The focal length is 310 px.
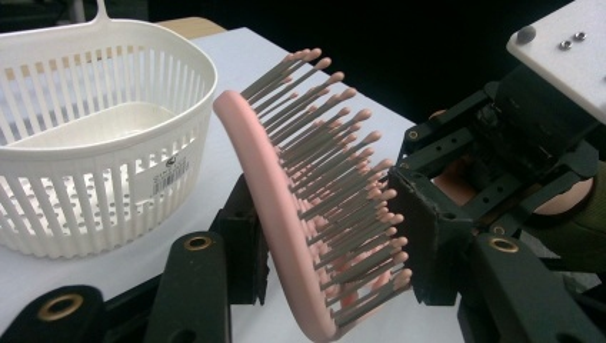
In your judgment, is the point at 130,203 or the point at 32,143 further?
the point at 32,143

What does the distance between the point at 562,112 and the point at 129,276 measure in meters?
0.258

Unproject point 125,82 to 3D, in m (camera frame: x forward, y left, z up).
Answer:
(0.256, 0.148, 0.074)

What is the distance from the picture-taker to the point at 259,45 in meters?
0.508

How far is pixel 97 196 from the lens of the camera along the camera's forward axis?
6.44 inches

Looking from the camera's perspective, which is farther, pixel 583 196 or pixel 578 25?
pixel 583 196

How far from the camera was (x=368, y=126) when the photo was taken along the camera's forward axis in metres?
0.430

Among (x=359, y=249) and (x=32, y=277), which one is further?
(x=32, y=277)

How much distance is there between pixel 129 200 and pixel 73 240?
0.135 feet

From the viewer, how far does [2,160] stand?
12.7cm

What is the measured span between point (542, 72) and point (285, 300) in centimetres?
19.9

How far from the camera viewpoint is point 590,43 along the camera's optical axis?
0.127m

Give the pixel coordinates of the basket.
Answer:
[92,143]

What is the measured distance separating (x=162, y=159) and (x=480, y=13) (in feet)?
3.736

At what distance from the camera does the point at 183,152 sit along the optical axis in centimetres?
19.6

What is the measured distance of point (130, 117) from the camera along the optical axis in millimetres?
273

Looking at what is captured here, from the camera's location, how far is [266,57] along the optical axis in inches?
19.05

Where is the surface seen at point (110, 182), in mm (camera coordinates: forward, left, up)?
(181, 113, -6)
